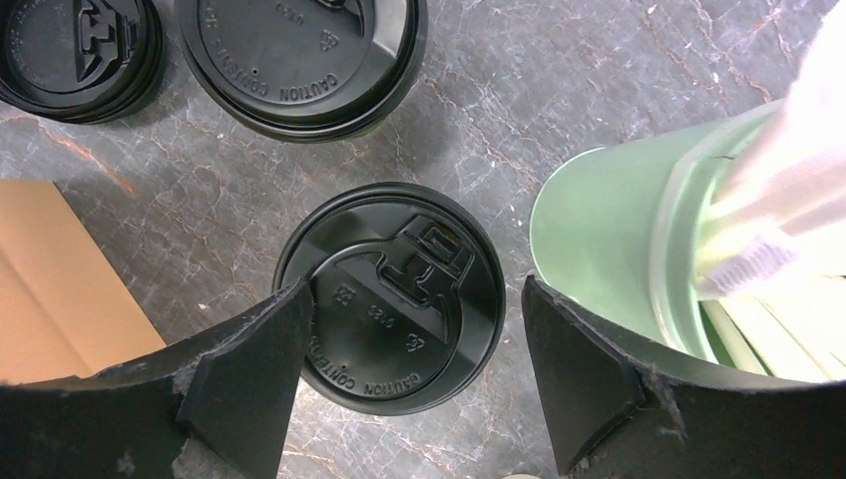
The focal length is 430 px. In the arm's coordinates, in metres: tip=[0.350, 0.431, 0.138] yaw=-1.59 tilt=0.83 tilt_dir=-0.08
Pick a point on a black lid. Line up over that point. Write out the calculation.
Black lid: at (392, 253)
Going straight down, the gripper lands at: (415, 287)
Error right in the image ~ -0.008 m
Error up in the image ~ 0.012 m
Image right, in the arm's axes = (cos(yaw), sin(yaw)) = (cos(-1.59), sin(-1.59)) = (-0.019, -1.000)
Image up, in the arm's axes = (-sin(yaw), cos(yaw)) = (1.000, -0.019)
Move = error right * image right + error up * image up = -0.008 * (-0.019, -1.000) + 0.012 * (1.000, -0.019) = (0.012, 0.008) m
New position = tip + move = (0.350, 0.431) + (0.012, 0.008) = (0.362, 0.439) m
Distance to move = sqrt(0.012**2 + 0.008**2) = 0.014 m
Already lined up (within 0.02 m)? 0.014 < 0.02, so yes
